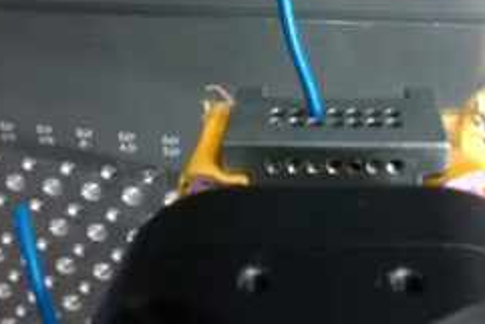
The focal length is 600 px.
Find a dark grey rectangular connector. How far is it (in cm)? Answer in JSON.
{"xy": [377, 139], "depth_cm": 11.5}
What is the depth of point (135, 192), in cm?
25.8
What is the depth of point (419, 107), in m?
0.126
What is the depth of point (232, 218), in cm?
8.3
